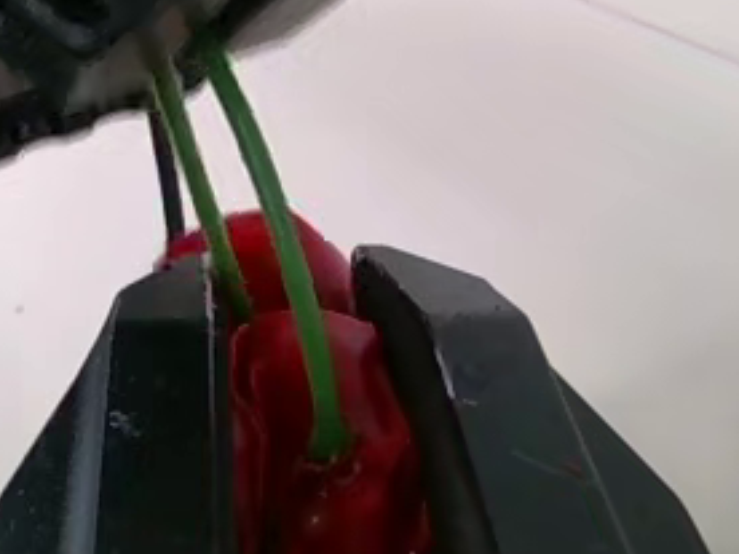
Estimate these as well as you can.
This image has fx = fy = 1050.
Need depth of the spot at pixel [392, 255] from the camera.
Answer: Estimated at 8.7cm.
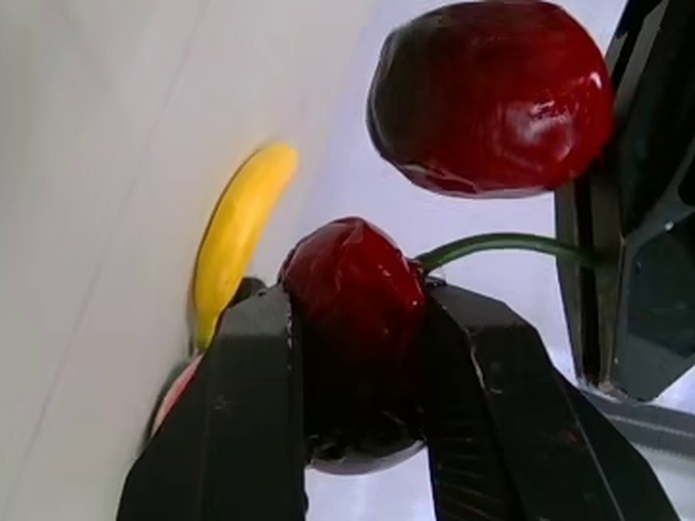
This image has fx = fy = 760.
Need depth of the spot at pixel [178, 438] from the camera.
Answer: Estimated at 6.6cm.
